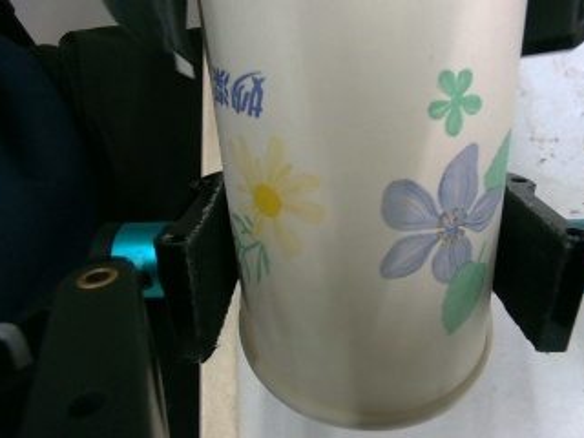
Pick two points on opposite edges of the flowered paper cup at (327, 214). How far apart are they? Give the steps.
Physical size: about 5.5 cm
Opposite edges: (232, 214), (499, 214)
Size in pixels = 499 - 232 = 267 px
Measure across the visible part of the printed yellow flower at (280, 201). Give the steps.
Physical size: about 2.2 cm
Opposite edges: (271, 140), (288, 254)
Size in pixels = sqrt((288 - 271)^2 + (254 - 140)^2) = 115 px
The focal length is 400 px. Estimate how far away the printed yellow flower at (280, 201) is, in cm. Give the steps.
Distance = focal length * physical size / size in pixels = 400 * 2.2 / 115 = 7.7 cm
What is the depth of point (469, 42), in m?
0.06
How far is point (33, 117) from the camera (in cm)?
23.5
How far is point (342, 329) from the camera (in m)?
0.08
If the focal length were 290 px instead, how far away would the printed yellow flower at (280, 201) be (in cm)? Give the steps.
Distance = focal length * physical size / size in pixels = 290 * 2.2 / 115 = 5.5 cm
